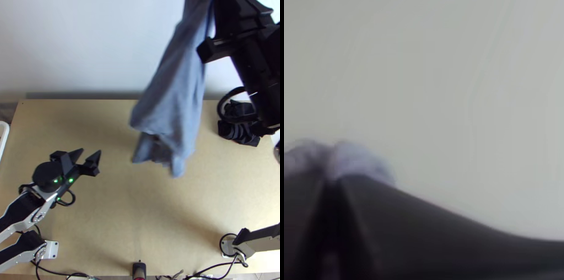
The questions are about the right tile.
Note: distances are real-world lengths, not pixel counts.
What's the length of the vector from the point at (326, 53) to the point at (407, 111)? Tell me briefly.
Around 18.4 cm, point to point.
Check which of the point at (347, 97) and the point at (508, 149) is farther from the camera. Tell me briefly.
the point at (347, 97)
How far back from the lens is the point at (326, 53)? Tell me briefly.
Maybe 70.3 cm.
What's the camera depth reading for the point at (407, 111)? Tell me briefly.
64.9 cm from the camera.
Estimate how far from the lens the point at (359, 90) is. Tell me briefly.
Looks like 67.9 cm.
